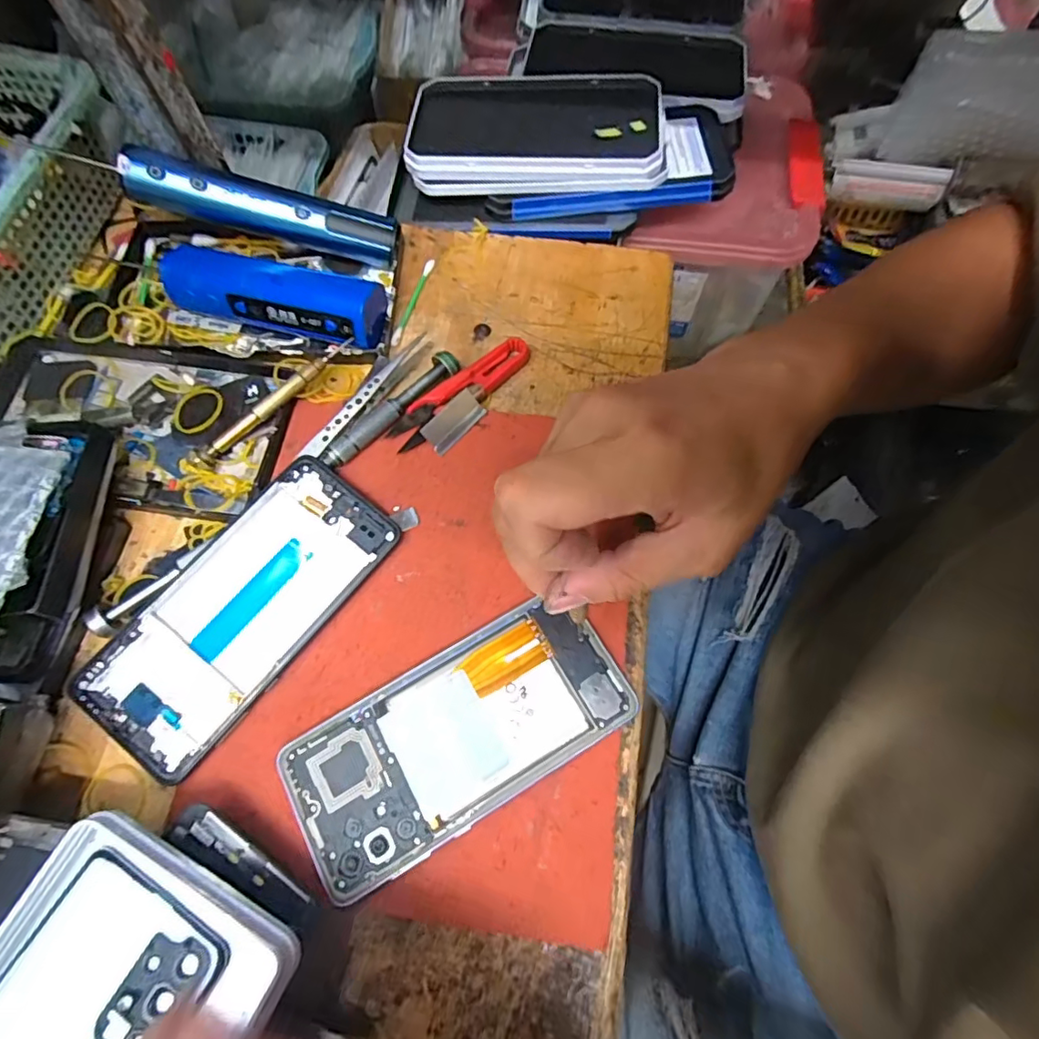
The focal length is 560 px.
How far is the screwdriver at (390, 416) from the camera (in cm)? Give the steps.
Opposite edges: (326, 464), (454, 356)
Actual span parallel to the image plane ~ 9.7 cm
Span in the image = sqrt((454 - 326)**2 + (464 - 356)**2) = 167 px
Depth = focal length * actual span / span in the image = 560 * 9.7 / 167 = 32.5 cm
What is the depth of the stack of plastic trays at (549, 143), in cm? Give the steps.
Opposite edges: (404, 139), (664, 133)
Actual span parallel to the image plane ~ 18.6 cm
Span in the image = sqrt((664 - 404)**2 + (139 - 133)**2) = 260 px
Depth = focal length * actual span / span in the image = 560 * 18.6 / 260 = 40.1 cm
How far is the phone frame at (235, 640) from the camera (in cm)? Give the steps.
Opposite edges: (356, 490), (115, 741)
Actual span parallel to the image plane ~ 17.4 cm
Span in the image = sqrt((356 - 115)**2 + (741 - 490)**2) = 348 px
Depth = focal length * actual span / span in the image = 560 * 17.4 / 348 = 28.0 cm
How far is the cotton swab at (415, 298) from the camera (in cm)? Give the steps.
Opposite edges: (433, 258), (391, 348)
Actual span parallel to the image plane ~ 6.4 cm
Span in the image = sqrt((433 - 391)**2 + (348 - 258)**2) = 99 px
Depth = focal length * actual span / span in the image = 560 * 6.4 / 99 = 36.2 cm
